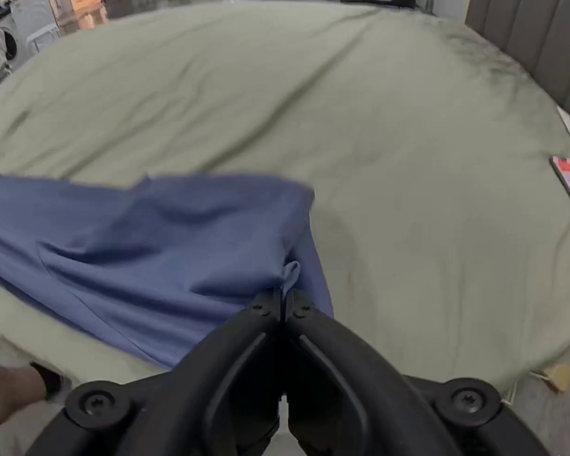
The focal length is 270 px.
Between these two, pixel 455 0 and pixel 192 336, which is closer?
pixel 192 336

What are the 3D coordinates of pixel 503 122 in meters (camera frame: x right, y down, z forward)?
(0.384, -0.163, 0.334)

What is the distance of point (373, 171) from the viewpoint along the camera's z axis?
27.1 centimetres

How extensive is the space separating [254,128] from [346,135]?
0.369 ft

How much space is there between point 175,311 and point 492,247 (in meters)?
0.29

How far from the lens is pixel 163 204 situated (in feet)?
0.72

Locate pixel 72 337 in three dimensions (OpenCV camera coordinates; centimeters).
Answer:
(-17.7, 10.3, 16.9)

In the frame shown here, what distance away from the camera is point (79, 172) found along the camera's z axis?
0.850 feet

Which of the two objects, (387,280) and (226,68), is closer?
(387,280)

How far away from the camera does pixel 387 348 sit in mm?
180

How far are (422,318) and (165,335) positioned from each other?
18.8 centimetres

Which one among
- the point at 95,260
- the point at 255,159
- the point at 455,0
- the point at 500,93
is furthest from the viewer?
the point at 455,0

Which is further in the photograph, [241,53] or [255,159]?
[241,53]

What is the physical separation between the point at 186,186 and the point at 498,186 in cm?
35.8

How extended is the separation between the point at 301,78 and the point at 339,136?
0.15 metres

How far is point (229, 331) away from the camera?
3.34 inches

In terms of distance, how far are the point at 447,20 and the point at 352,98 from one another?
0.91 meters

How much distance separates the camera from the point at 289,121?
1.026 feet

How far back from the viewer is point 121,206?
0.738 ft

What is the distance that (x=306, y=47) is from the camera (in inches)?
17.61

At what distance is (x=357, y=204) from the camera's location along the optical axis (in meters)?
0.25

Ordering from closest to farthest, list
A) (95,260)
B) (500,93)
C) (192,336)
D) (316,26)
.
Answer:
(192,336), (95,260), (500,93), (316,26)

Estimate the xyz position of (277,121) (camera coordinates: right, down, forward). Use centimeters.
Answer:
(-0.9, -13.2, 31.2)
